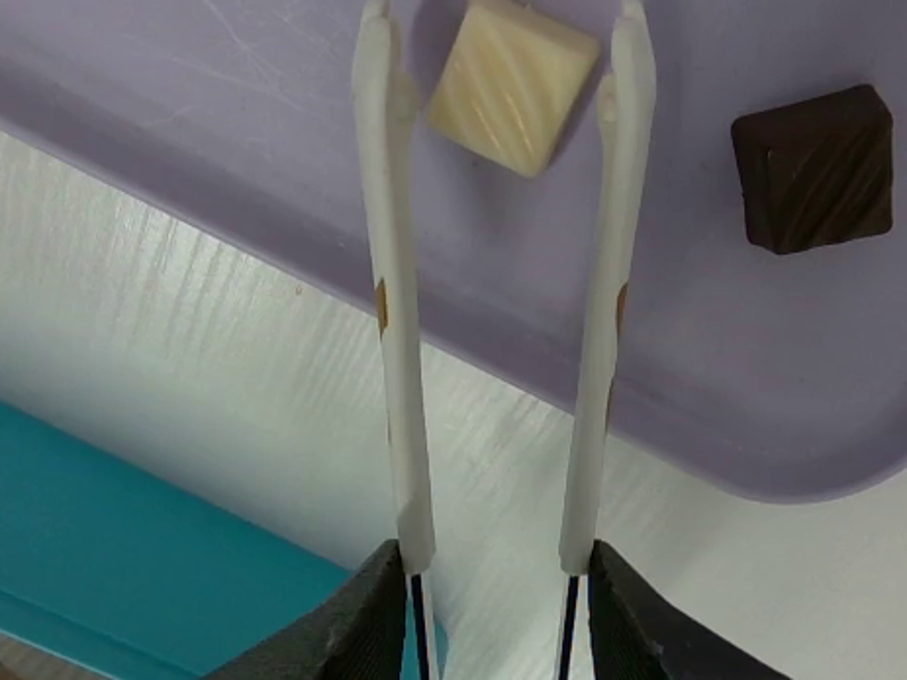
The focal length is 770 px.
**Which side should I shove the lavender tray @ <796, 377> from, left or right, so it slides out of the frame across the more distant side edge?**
Right.

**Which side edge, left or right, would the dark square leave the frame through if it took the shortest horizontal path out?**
Right.

